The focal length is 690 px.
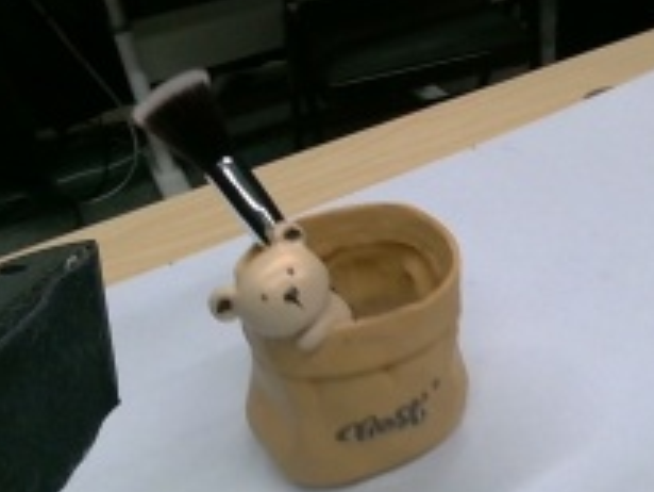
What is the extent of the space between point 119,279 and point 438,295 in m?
0.23

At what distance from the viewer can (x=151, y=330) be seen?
344mm

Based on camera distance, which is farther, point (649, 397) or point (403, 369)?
point (649, 397)

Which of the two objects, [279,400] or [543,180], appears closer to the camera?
[279,400]

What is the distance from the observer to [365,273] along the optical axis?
0.914ft

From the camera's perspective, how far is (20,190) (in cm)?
172.3

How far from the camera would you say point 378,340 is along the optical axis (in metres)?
0.22

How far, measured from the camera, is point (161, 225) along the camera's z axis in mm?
444

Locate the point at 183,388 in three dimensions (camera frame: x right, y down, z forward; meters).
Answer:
(-0.062, 0.062, 0.311)

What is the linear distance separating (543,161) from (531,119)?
0.09 meters

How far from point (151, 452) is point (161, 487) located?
0.02 metres

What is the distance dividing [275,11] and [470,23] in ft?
2.07

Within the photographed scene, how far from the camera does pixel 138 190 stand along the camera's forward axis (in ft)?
5.75

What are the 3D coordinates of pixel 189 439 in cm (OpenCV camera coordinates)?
(-5.5, 7.8, 28.7)

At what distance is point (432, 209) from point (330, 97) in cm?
83.5

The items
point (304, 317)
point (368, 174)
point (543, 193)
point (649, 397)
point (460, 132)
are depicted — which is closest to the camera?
point (304, 317)

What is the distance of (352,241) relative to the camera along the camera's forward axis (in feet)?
0.88

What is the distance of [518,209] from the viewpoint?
37.8cm

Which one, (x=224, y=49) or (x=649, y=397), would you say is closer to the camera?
(x=649, y=397)

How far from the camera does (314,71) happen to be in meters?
1.20

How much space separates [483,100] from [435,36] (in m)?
0.72

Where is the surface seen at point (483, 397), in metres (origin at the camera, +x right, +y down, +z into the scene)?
(0.065, 0.062, 0.279)

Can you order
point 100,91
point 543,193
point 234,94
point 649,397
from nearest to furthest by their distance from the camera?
1. point 649,397
2. point 543,193
3. point 100,91
4. point 234,94
